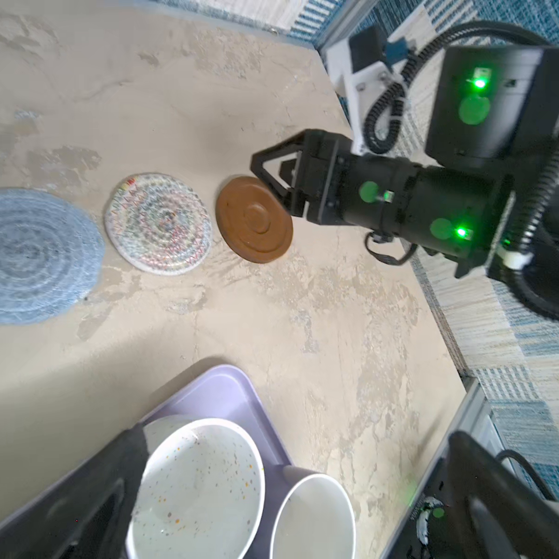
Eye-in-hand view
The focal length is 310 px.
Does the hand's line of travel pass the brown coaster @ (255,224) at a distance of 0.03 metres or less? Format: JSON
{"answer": false}
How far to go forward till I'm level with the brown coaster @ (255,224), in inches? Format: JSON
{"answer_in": 12.7}
